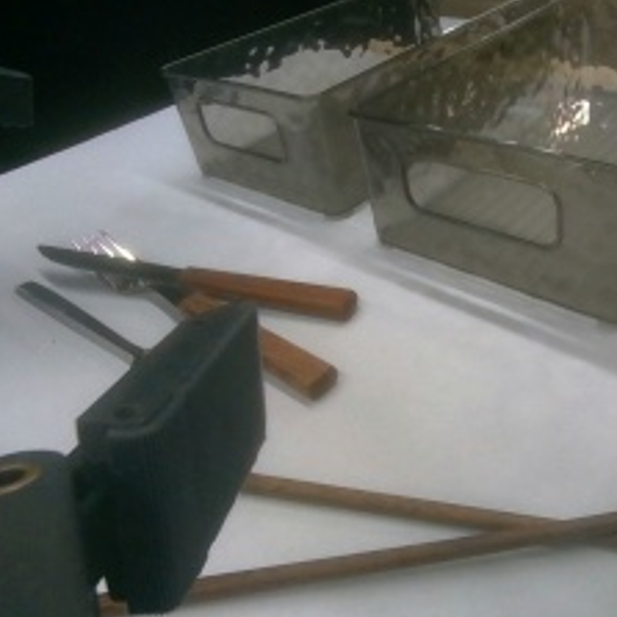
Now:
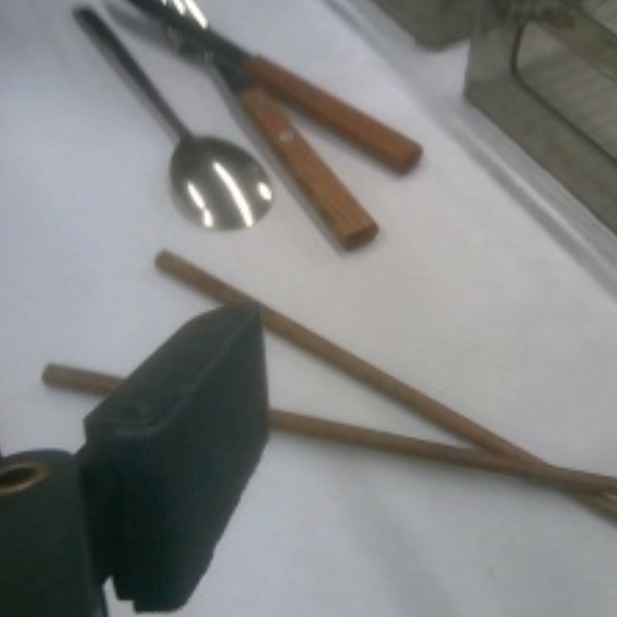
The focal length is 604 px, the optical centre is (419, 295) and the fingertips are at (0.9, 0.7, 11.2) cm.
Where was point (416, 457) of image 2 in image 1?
[437, 562]
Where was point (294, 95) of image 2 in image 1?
[229, 288]
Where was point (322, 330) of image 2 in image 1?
[311, 477]
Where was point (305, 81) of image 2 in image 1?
[236, 274]
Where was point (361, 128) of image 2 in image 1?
[296, 294]
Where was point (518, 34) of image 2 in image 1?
[404, 174]
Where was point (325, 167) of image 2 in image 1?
[273, 335]
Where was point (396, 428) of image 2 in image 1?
[406, 541]
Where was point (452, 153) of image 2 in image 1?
[384, 288]
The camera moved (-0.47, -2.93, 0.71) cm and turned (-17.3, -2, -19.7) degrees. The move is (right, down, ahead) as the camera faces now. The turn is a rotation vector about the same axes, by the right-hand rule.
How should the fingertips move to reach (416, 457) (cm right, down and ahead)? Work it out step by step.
In image 1: (437, 562)
Lens distortion: small
With the camera's turn undone = (437, 562) rotated by (17.3, 2, 19.7) degrees = (401, 362)
Parallax in y = 362 − 457 = -95 px
Pixels from centre = 362 − 295 = 67 px
Depth = (focal length × move down − pixels from centre × move ahead) / parallax = (604 × (-2.93) − 67 × 0.71) / (-95) = (-1769.72 − 47.57) / (-95) = -1817.29 / (-95) = 19.1 cm
Right of the camera = (x − centre x) × depth / focal length = (416 − 419) × 19.1 / 604 = -0.1 cm
Down from the camera = (y − centre y) × depth / focal length = (457 − 295) × 19.1 / 604 = 5.1 cm
From the fingertips = (right, down, depth) − fingertips = (-0.1, 5.1, 19.1) − (0.9, 0.7, 11.2) = (-1.0, 4.4, 7.9) cm
Would the fingertips close on that exact spot? no
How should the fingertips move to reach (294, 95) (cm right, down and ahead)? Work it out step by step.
In image 1: (229, 288)
Lens distortion: small
With the camera's turn undone = (229, 288) rotated by (17.3, 2, 19.7) degrees = (286, 38)
Parallax in y = 38 − 95 = -57 px
Pixels from centre = 38 − 295 = -257 px
Depth = (focal length × move down − pixels from centre × move ahead) / parallax = (604 × (-2.93) − (-257) × 0.71) / (-57) = (-1769.72 − (-182.47)) / (-57) = -1587.25 / (-57) = 27.8 cm
Right of the camera = (x − centre x) × depth / focal length = (294 − 419) × 27.8 / 604 = -5.8 cm
Down from the camera = (y − centre y) × depth / focal length = (95 − 295) × 27.8 / 604 = -9.2 cm
From the fingertips = (right, down, depth) − fingertips = (-5.8, -9.2, 27.8) − (0.9, 0.7, 11.2) = (-6.7, -9.9, 16.6) cm
Would the fingertips close on that exact spot? no
